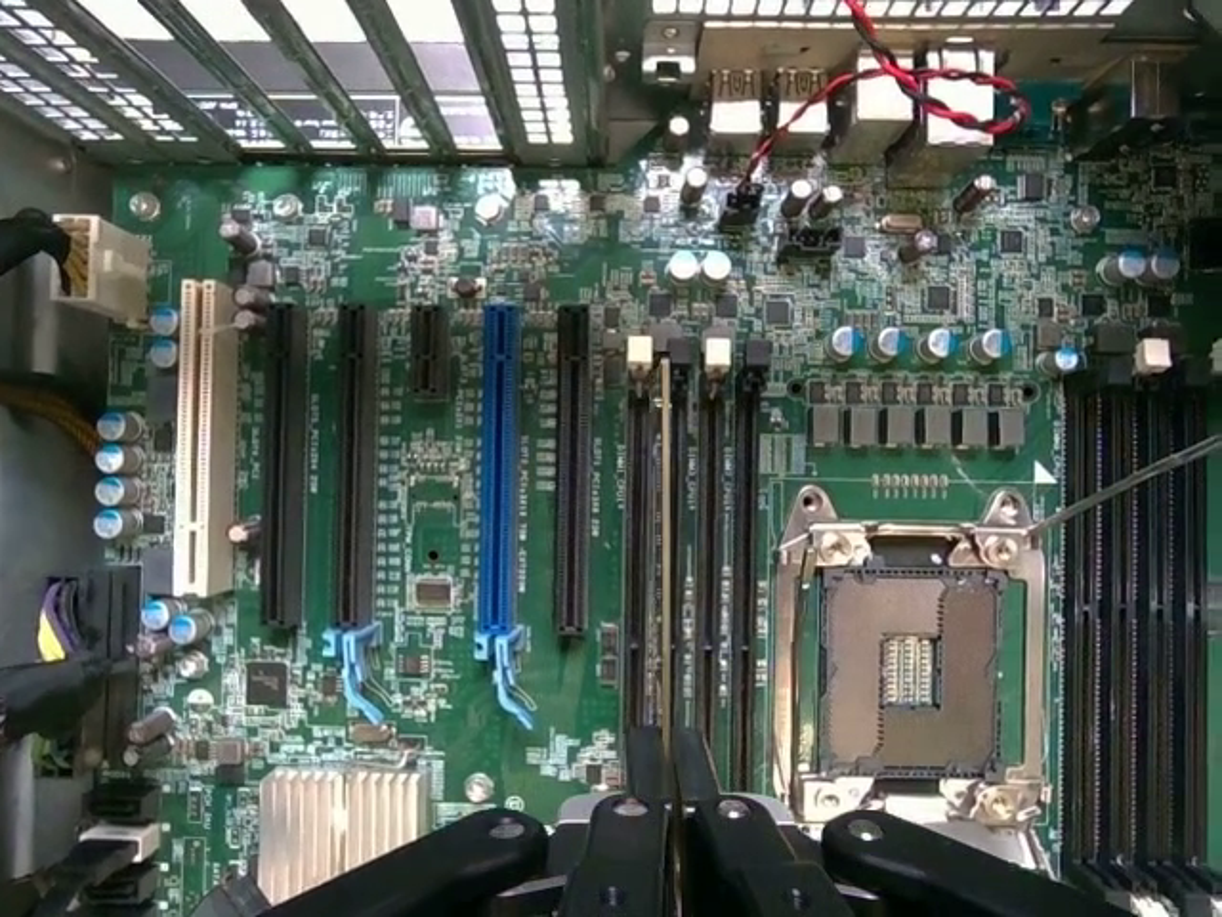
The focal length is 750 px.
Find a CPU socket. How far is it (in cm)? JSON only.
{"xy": [907, 650], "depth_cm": 21.3}
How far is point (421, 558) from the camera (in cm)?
21.7
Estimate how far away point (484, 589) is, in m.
0.21
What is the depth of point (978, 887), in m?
0.09
